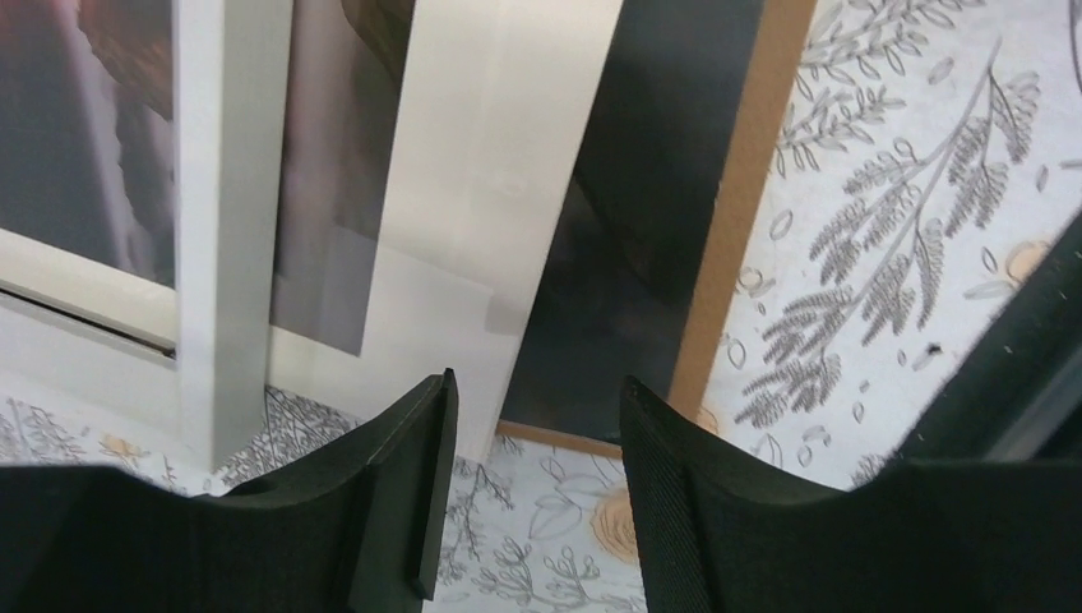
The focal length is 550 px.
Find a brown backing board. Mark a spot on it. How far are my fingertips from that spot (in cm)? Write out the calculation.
Where the fingertips would meet: at (535, 381), depth ≈ 14.9 cm
Brown backing board: at (741, 173), depth ≈ 14.0 cm
Ahead = object depth - fingertip depth = 14.0 - 14.9 = -0.9 cm
Right of the fingertips ≈ 5.3 cm
Down from the fingertips ≈ -5.4 cm
Straight-line distance = √(ahead² + right² + down²) = √((-0.9)² + 5.3² + (-5.4)²) = 7.6 cm
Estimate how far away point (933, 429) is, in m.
0.160
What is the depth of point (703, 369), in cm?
16.4
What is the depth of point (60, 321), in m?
0.188
